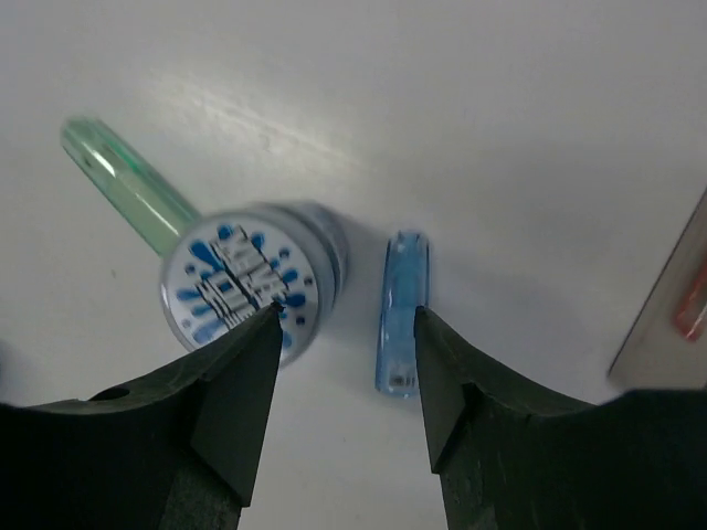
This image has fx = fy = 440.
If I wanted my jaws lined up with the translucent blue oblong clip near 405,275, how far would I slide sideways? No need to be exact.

right 1 inch

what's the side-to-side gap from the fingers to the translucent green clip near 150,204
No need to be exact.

left 4 inches

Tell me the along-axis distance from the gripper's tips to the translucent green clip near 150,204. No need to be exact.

3 inches

